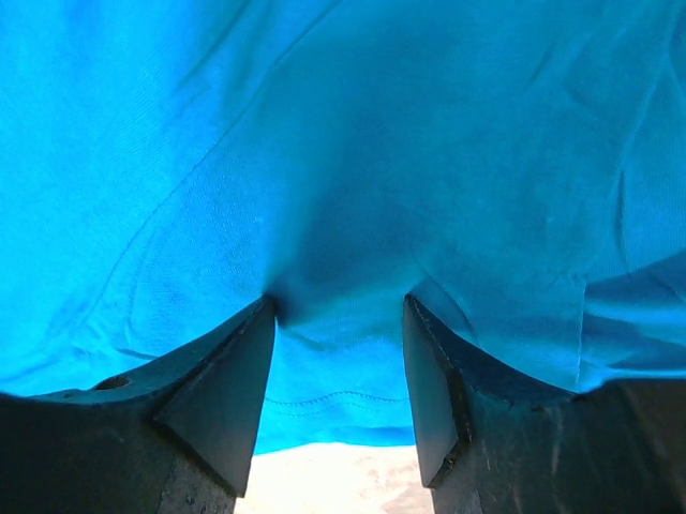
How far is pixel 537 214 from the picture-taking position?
0.122 meters

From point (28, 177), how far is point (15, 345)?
0.093 meters

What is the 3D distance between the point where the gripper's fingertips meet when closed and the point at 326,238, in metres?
0.029

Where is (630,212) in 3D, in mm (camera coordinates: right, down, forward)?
(80, -12, 119)

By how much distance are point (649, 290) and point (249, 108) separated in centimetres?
13.3

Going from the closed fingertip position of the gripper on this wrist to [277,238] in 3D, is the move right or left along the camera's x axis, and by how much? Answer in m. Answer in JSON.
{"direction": "left", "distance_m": 0.019}

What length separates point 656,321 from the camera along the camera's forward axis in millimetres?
140

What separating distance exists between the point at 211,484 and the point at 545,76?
0.118 m

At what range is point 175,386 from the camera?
7.4cm

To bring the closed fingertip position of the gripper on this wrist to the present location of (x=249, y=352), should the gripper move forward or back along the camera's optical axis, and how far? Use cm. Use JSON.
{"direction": "back", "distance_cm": 3.5}

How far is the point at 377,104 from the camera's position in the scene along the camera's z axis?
108 mm

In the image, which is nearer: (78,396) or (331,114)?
(78,396)

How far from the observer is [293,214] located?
0.427 ft

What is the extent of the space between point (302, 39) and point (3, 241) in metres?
0.128

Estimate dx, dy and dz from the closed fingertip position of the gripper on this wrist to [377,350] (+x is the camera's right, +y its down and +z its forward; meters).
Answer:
(0.015, 0.018, 0.011)

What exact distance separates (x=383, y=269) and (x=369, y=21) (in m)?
0.072

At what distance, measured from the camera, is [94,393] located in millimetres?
68

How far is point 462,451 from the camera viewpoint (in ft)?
0.222

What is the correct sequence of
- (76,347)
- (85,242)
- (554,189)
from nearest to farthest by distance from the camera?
(554,189) < (85,242) < (76,347)

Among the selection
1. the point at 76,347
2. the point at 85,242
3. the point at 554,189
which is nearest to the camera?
the point at 554,189

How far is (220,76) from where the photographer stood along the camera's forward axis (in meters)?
0.108

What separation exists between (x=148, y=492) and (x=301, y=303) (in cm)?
8.7

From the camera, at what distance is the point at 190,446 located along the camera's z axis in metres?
0.074

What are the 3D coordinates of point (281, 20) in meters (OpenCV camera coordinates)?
(-0.017, -0.055, 0.098)

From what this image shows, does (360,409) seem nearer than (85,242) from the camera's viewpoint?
No

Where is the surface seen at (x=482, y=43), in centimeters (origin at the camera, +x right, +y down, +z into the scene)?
(3.0, -4.9, 9.6)

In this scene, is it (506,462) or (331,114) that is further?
(331,114)
